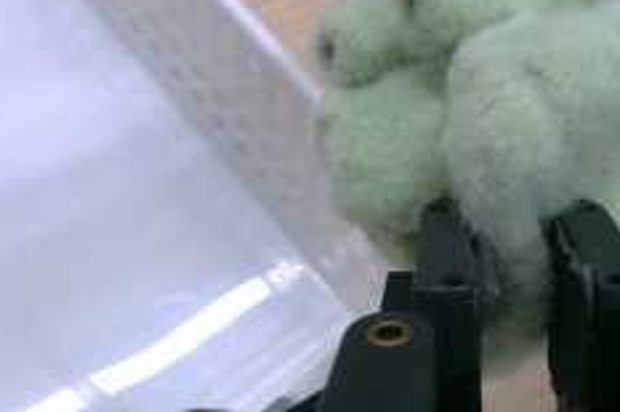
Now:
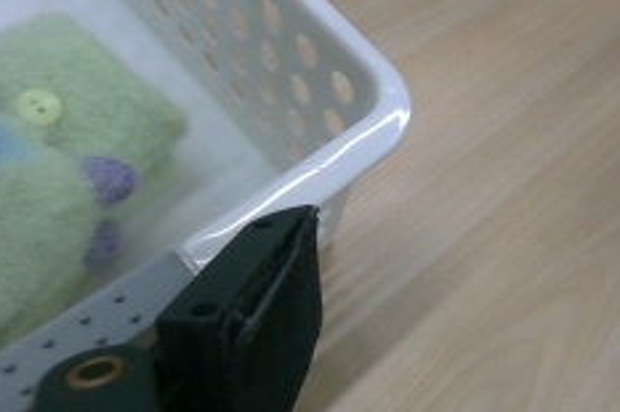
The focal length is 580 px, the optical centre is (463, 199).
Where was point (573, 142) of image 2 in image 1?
hidden
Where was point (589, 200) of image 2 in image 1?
hidden
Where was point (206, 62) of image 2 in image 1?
[258, 174]
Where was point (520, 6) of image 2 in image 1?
hidden
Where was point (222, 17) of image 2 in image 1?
[284, 149]
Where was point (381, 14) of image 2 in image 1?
hidden
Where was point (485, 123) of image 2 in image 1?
hidden
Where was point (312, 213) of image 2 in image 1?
on the gripper
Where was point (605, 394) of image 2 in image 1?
out of view
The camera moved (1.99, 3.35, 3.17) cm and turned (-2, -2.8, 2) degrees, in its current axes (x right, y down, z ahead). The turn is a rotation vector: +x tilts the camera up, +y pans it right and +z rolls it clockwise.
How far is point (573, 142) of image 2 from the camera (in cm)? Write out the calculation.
Match in image 1: hidden, so can't triangulate
Depth by eye ≈ 26.6 cm
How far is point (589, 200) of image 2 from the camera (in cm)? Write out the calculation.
Match in image 1: hidden, so can't triangulate
Depth by eye ≈ 25.2 cm
